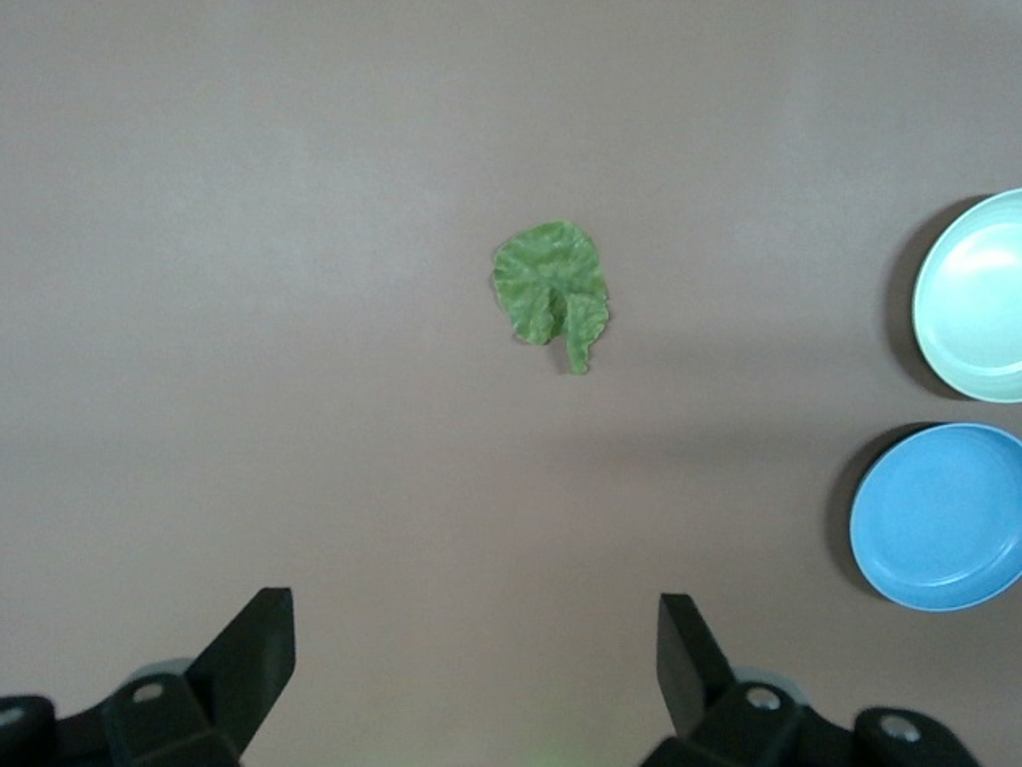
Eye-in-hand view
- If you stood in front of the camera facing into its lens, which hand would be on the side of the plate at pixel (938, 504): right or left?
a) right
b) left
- b) left
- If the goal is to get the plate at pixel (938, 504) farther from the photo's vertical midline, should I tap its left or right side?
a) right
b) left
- b) left
